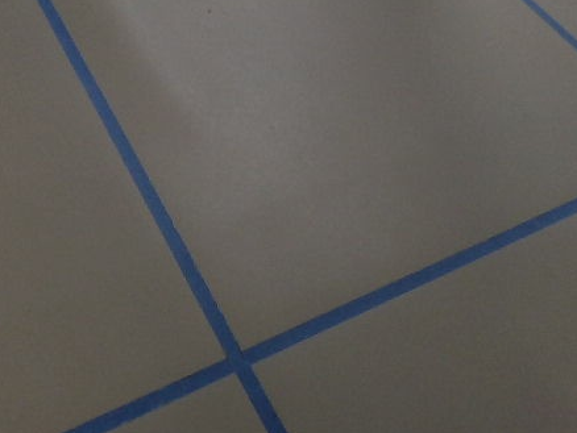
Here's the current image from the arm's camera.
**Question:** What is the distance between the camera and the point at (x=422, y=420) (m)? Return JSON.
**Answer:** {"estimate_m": 0.332}

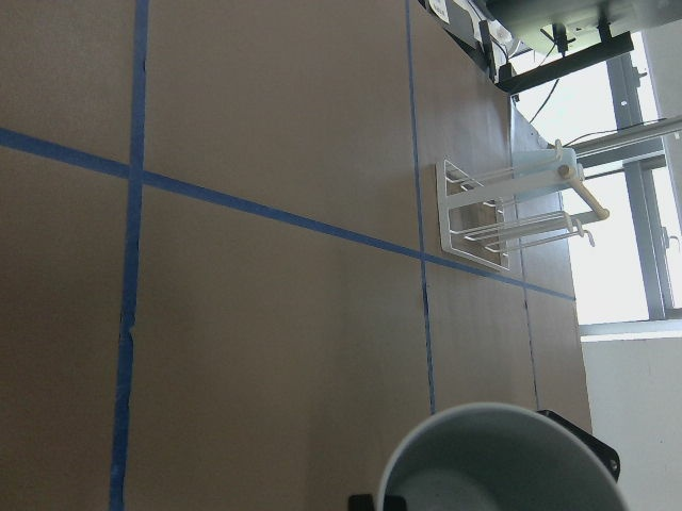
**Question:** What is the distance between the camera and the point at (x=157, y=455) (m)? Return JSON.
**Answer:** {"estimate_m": 0.310}

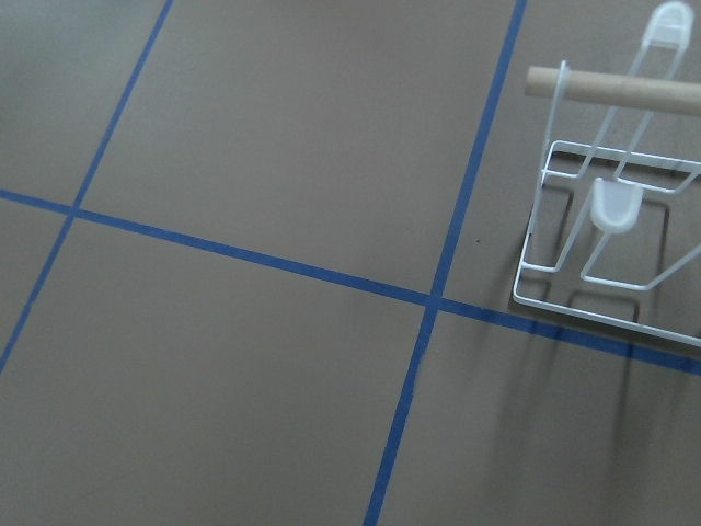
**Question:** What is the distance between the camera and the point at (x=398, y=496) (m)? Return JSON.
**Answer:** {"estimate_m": 0.360}

